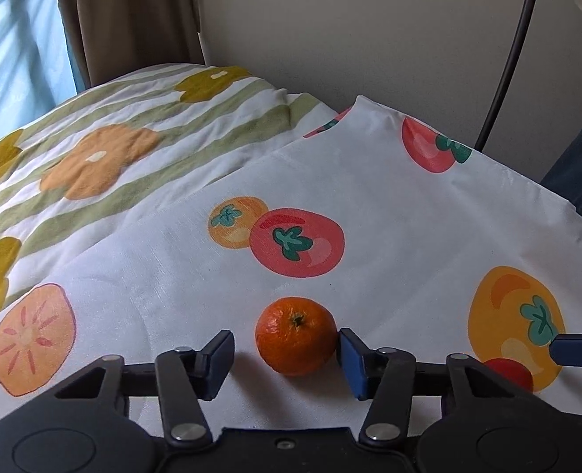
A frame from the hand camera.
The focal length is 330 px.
The depth at the spot at 99,254 is 0.20 m.
From where the picture was taken, the spot at 59,403 is about 0.06 m away.
The depth of the spot at 252,181 exceeds that of the spot at 441,241 by 0.04 m.
Looking at the spot at 355,181 and the spot at 459,241, what sits nearer the lens is the spot at 459,241.
The depth at the spot at 469,109 is 0.61 m.
The 3D distance between the spot at 441,241 and the spot at 469,109 comes to 0.57 m.
